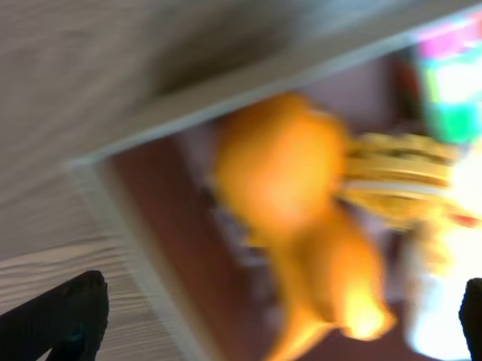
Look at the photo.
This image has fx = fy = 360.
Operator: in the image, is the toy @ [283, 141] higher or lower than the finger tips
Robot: Higher.
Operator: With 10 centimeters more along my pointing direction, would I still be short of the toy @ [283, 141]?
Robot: Nope.
